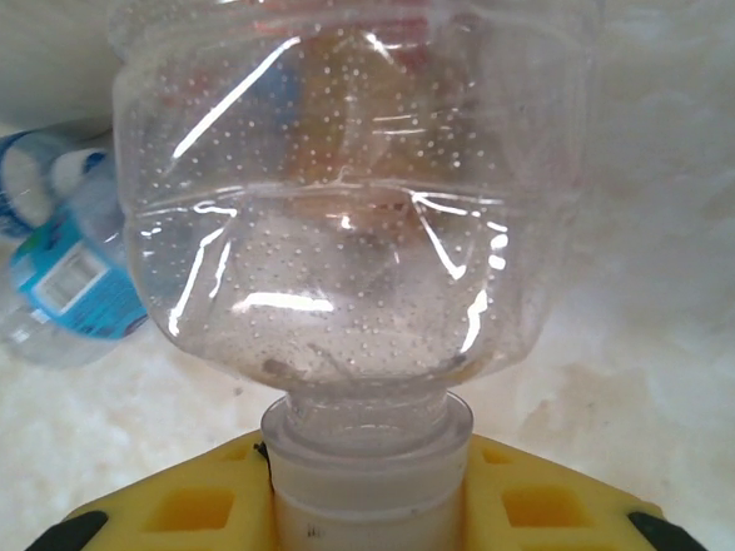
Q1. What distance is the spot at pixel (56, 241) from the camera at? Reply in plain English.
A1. 22.5 centimeters, roughly.

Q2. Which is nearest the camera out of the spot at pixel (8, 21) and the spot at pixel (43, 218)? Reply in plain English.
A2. Should be the spot at pixel (8, 21).

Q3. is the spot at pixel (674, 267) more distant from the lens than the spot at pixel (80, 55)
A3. No

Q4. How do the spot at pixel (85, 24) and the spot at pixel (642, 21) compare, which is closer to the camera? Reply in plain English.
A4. The spot at pixel (642, 21) is in front.

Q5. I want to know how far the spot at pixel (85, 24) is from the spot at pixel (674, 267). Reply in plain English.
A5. Approximately 30.0 centimeters.

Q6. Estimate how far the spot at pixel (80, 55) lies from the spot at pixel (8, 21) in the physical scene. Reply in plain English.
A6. Estimated: 3.6 centimeters.

